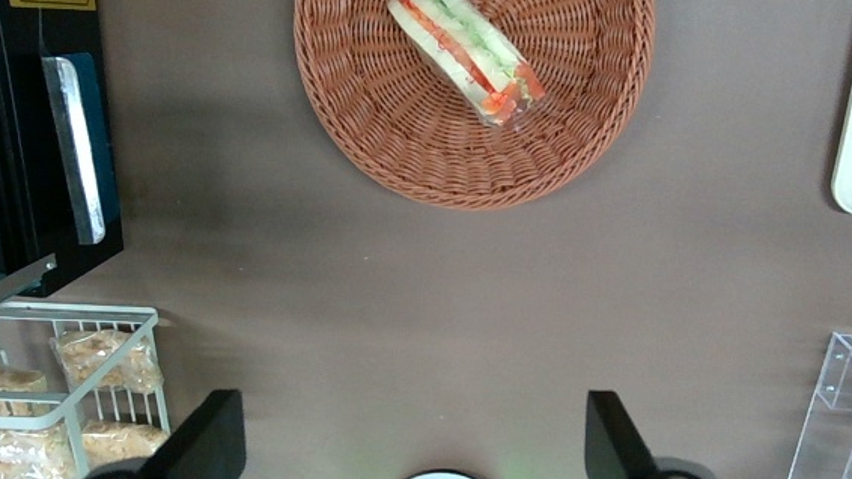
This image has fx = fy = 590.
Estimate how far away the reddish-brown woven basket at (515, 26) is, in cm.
47.9
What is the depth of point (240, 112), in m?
0.559
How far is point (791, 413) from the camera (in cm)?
65.2
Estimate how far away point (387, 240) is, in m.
0.600
